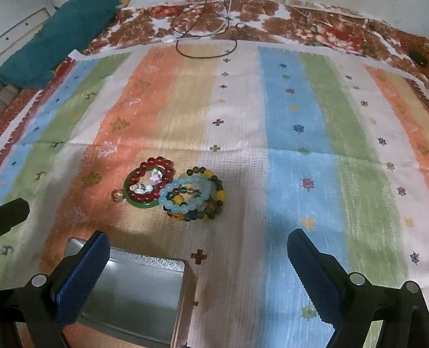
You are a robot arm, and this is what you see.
### Give me the range from the camera to the spot at [376, 259]. Report lengths in millimetres. Digits only.
231

### How much more distant than the spot at [74, 287] is the spot at [174, 150] in millimetres? Digits only.
289

### Give me the depth of the spot at [382, 231]. Report lengths in millimetres. Digits only.
253

### Guess how far the spot at [90, 1] is from the lens. Report lengths in millimetres. Digits only.
675

### What's the z-distance of the spot at [234, 114] from the camera in millimetres? Digits only.
398

### Guess how far the spot at [109, 223] is from the lens. Report lengths in millimetres. Digits only.
286

### dist the spot at [376, 259] to the spot at [109, 223] in millimetres? Digits only.
377

